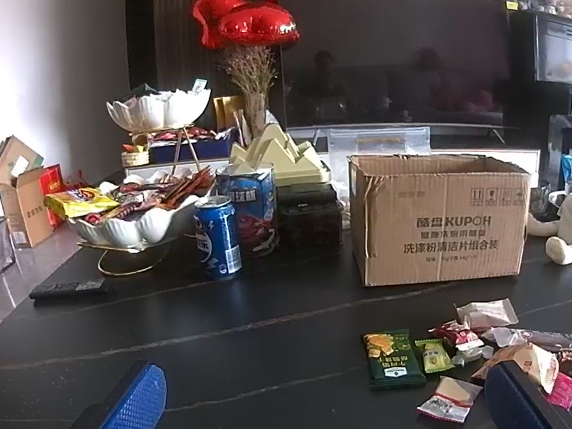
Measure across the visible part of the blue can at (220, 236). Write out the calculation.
Actual size: about 5.7 cm
Opposite edges: (197, 240), (236, 234)
Size in the image = sqrt((236 - 197)^2 + (240 - 234)^2) = 39 px
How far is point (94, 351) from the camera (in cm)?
39.8
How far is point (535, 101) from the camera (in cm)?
162.4
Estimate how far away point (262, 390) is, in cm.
35.1
